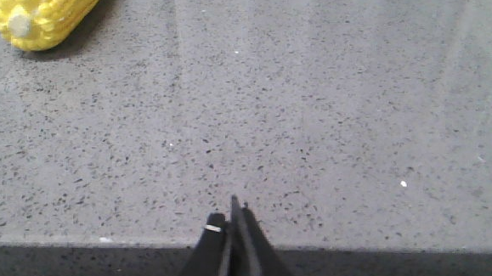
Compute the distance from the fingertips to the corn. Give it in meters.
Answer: ~0.223 metres
